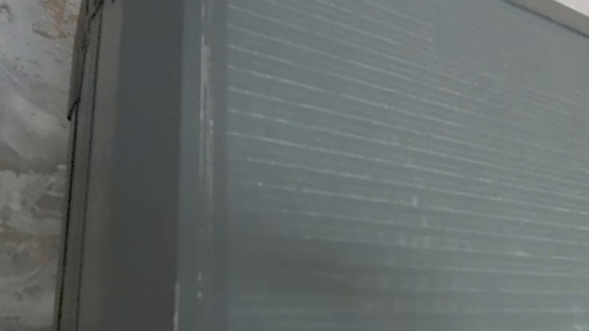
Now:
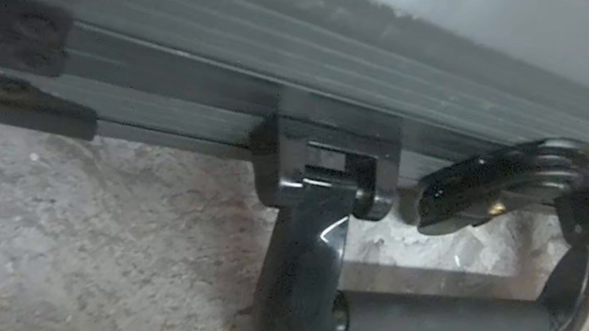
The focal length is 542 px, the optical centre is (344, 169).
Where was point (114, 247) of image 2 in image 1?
out of view
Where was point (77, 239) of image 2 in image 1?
out of view
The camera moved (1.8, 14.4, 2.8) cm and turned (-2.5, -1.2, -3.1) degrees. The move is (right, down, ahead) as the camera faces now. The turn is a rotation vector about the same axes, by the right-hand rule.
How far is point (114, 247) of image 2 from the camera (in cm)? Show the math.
Match in image 1: out of view, so can't triangulate
Depth: about 14.2 cm
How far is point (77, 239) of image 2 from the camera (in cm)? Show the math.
Match in image 1: out of view, so can't triangulate
Depth: about 13.8 cm
